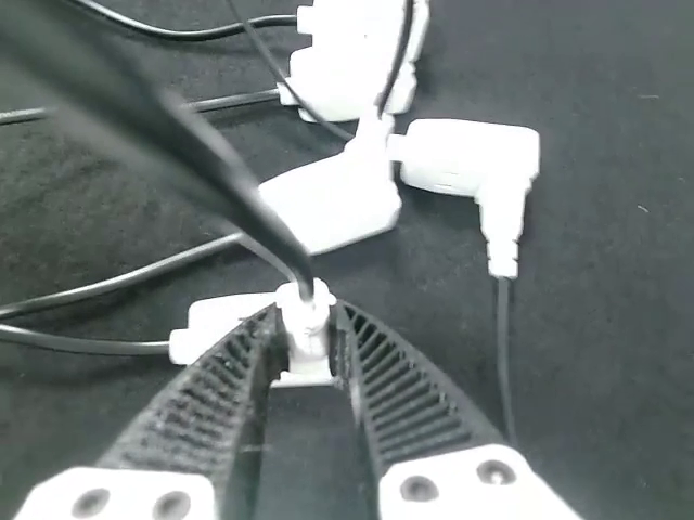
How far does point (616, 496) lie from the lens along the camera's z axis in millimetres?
169

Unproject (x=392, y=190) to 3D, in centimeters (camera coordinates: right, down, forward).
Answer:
(1.9, -2.4, 18.5)

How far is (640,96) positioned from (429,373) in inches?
8.51

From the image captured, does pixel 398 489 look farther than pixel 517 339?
No

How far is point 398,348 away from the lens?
4.32 inches

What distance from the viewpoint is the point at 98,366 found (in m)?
0.17

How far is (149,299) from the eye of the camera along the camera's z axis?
18.1cm

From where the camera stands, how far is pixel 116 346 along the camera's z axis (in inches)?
6.74

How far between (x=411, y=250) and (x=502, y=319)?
44mm

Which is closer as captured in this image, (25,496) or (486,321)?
(25,496)

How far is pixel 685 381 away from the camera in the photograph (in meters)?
0.19

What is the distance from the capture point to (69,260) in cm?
18.4

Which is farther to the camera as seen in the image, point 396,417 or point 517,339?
point 517,339

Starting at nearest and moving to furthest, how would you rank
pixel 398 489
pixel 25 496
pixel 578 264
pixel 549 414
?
pixel 398 489 < pixel 25 496 < pixel 549 414 < pixel 578 264

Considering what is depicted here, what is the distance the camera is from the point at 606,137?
231mm

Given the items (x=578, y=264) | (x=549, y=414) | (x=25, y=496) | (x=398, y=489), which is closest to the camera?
(x=398, y=489)

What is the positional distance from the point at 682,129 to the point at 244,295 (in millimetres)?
221

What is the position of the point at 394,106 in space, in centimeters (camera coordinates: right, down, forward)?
(2.4, -6.5, 22.0)

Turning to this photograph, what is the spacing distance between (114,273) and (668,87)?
0.27 meters

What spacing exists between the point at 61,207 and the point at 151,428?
5.42 inches

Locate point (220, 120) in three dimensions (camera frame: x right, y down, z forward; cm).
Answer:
(-5.2, -5.7, 21.4)

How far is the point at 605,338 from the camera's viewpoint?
191mm
